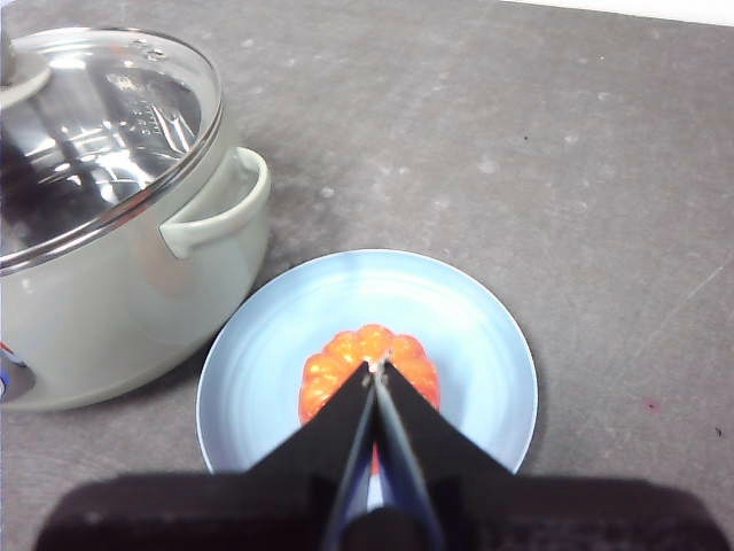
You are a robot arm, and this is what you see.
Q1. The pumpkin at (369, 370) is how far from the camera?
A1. ~12.1 centimetres

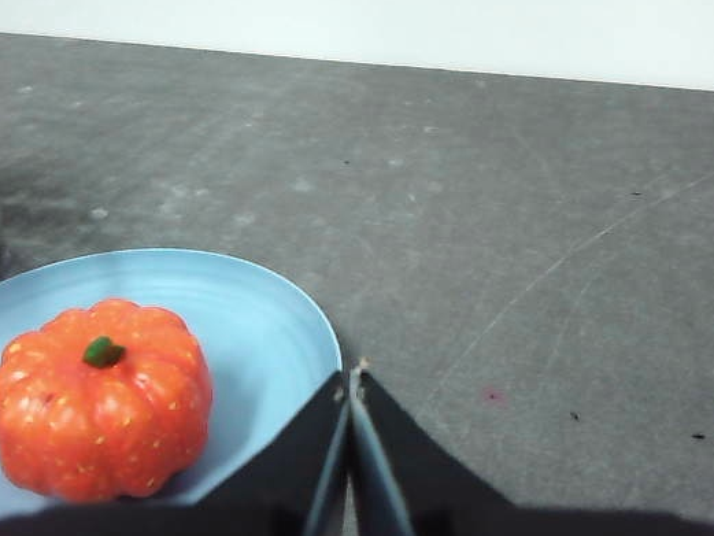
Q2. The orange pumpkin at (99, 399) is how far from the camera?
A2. ~21.3 centimetres

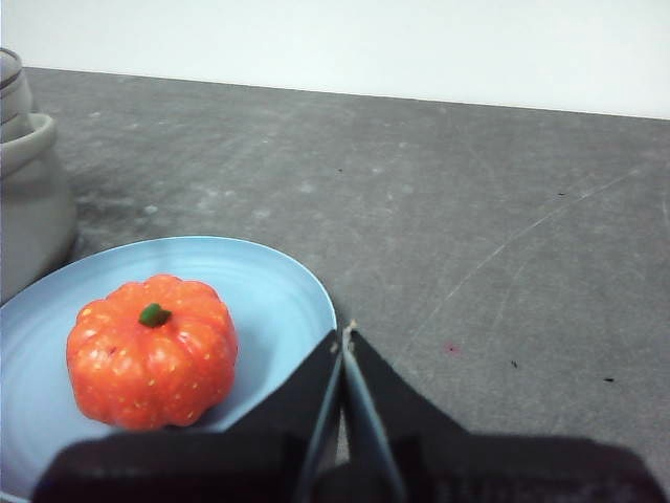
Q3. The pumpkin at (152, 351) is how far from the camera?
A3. ~21.4 centimetres

